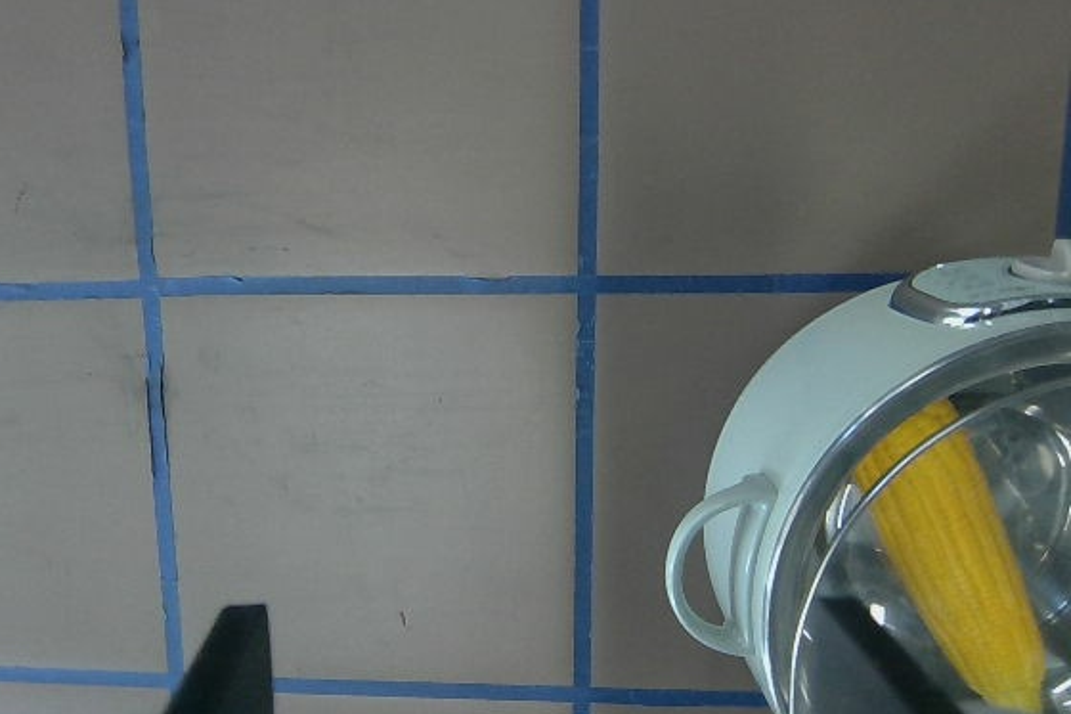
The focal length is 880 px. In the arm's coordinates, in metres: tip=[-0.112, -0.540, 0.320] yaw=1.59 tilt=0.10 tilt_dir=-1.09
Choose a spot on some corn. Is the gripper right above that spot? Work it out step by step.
Corn: pixel (938, 519)
Where the gripper would land: (540, 322)
Gap right in the image ≈ 0.170 m
Gap up in the image ≈ -0.069 m
Image right, in the arm's axes = (cos(yaw), sin(yaw)) = (cos(1.59), sin(1.59)) = (-0.019, 1.000)
Image up, in the arm's axes = (-sin(yaw), cos(yaw)) = (-1.000, -0.019)
Move = gap right × image right + gap up × image up = 0.170 × (-0.019, 1.000) + (-0.069) × (-1.000, -0.019) = (0.066, 0.171) m
Target = tip + move = (-0.112, -0.540) + (0.066, 0.171) = (-0.046, -0.369) m
Length of the move = √(0.066² + 0.171²) = 0.183 m
Lined up (within 0.02 m)? 0.183 ≥ 0.02, so no
